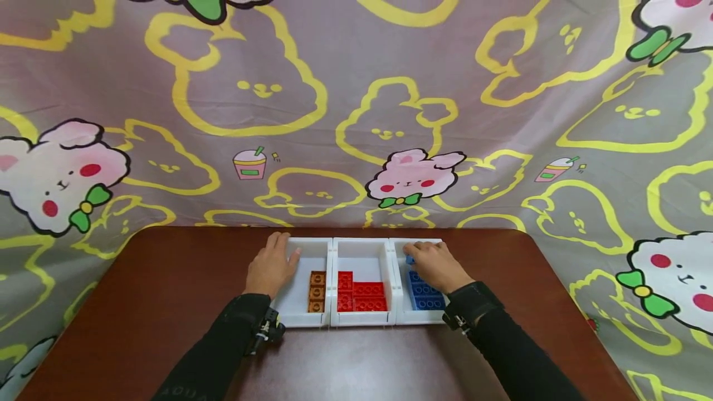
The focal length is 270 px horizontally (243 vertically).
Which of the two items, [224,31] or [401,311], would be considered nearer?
[224,31]

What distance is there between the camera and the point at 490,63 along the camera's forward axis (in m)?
0.366

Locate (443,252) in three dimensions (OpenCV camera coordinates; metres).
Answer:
(0.154, 0.106, 0.495)

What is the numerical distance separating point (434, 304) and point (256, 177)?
1.457 ft

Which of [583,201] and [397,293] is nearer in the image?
[397,293]

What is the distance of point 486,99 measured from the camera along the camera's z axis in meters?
0.415

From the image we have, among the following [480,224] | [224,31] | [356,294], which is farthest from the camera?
[480,224]

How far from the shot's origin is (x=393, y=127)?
0.447m

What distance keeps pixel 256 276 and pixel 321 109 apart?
0.323 meters

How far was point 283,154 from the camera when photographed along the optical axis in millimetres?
472

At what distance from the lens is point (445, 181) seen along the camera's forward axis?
1.907 ft

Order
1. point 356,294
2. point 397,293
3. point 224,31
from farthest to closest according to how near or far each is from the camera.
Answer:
point 356,294, point 397,293, point 224,31

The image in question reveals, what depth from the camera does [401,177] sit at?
0.553 m

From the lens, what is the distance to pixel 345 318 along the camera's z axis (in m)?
0.486

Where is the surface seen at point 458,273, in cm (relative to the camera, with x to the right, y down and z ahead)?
(16.4, 13.6, 45.2)

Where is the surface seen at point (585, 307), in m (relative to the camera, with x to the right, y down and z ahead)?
(0.488, 0.257, 0.581)

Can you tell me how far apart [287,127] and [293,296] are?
359 mm

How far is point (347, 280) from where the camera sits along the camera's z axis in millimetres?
559

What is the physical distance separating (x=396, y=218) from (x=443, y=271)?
24.9 cm

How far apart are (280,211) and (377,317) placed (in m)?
0.324

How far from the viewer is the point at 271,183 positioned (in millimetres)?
524

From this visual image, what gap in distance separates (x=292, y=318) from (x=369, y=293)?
158mm

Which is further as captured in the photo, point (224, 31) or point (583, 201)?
point (583, 201)
